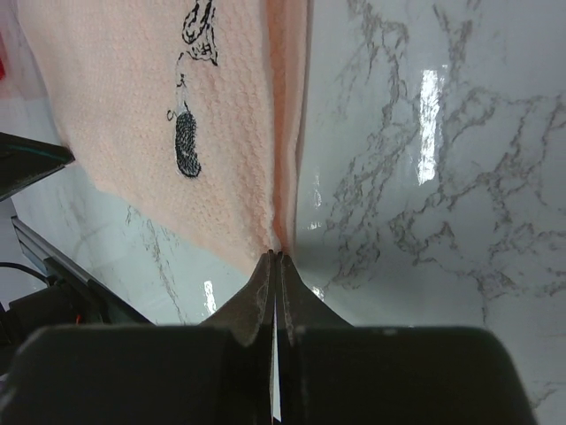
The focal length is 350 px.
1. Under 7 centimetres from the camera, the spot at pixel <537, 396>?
No.
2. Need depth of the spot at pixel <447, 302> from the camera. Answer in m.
0.11 metres.
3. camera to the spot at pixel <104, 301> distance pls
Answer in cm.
37 centimetres.
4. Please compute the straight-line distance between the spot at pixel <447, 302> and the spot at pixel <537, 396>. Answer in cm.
3 centimetres.
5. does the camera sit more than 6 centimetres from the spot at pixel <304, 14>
Yes.
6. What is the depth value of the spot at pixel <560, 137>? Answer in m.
0.08 metres.
